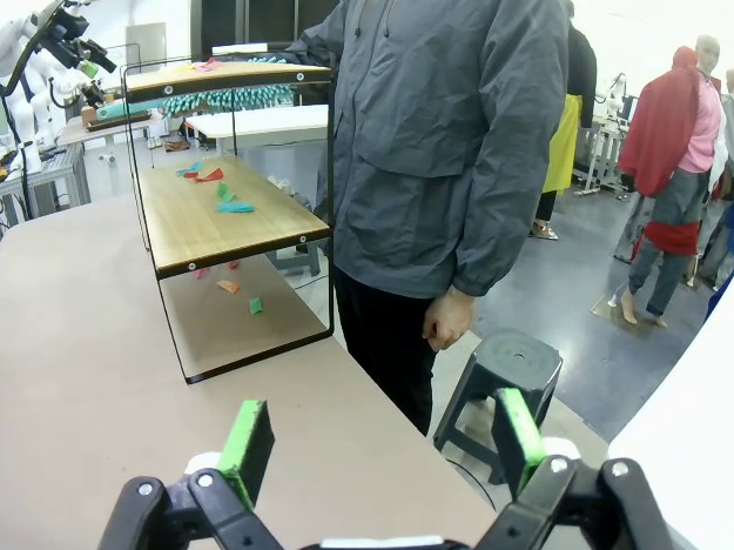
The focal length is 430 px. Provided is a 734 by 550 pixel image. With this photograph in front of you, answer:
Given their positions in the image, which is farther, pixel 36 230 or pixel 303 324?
pixel 36 230

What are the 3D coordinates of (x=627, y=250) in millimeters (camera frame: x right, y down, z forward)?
(1963, -192, 2772)

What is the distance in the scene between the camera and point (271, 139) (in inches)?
71.56

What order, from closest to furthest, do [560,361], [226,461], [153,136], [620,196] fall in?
[226,461]
[560,361]
[620,196]
[153,136]

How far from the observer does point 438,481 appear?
1.266 ft

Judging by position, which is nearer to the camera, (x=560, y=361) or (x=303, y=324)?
(x=303, y=324)

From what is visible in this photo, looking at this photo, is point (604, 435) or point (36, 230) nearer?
point (36, 230)

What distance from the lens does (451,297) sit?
67.4 centimetres

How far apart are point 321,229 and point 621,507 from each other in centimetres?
44.0

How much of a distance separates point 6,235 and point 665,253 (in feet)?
9.047

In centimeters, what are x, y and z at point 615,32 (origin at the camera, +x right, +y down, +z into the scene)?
(327.2, -321.3, 422.9)

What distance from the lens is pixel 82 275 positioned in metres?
0.670

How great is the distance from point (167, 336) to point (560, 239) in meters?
3.076

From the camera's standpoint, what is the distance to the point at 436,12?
1.673 ft

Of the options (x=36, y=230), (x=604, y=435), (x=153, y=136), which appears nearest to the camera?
(x=36, y=230)

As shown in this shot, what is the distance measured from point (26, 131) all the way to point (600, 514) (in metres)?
2.446

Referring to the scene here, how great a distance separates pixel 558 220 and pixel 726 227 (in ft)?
4.849

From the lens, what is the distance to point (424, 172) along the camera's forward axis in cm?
60.3

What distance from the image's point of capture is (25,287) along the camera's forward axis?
62.7cm

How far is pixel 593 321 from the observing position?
6.928 feet

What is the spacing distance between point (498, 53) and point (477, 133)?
0.127 metres

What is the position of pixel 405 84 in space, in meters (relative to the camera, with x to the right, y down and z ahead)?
(0.055, -0.272, 0.561)

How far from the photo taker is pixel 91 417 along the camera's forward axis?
410mm
